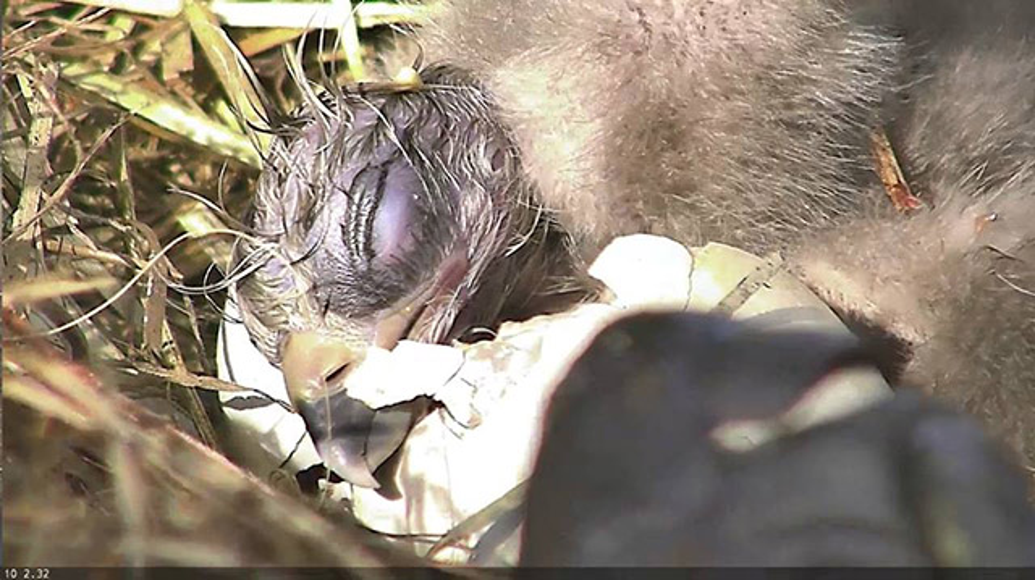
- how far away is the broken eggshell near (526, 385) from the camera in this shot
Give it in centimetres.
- 21.6 centimetres
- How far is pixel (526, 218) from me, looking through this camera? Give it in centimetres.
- 24.1 centimetres
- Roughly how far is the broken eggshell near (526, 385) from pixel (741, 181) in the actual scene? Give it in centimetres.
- 3.6 centimetres
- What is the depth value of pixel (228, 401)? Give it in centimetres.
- 23.7 centimetres
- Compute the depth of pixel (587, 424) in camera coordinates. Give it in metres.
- 0.204 metres
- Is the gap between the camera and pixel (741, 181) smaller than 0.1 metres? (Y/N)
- N
